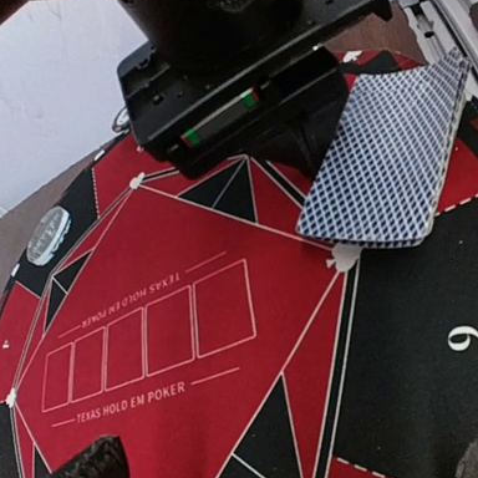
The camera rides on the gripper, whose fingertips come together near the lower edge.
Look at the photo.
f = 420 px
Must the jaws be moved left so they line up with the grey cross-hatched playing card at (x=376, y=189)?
nope
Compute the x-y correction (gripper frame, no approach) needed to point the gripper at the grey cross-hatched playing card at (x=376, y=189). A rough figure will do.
right: 3 cm, up: 4 cm
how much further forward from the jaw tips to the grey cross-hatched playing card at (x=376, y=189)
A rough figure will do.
10 cm
